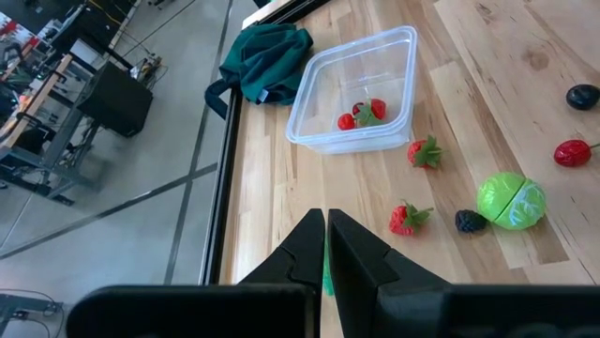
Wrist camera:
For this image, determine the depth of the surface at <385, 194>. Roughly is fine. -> Roughly 37 cm from the viewpoint.
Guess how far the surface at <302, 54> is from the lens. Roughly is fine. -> 58 cm or so.
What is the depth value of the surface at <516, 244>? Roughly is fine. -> That's 28 cm.
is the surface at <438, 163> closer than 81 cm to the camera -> yep
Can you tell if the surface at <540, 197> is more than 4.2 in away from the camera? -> yep
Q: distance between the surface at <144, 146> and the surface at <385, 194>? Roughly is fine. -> It's about 320 cm.
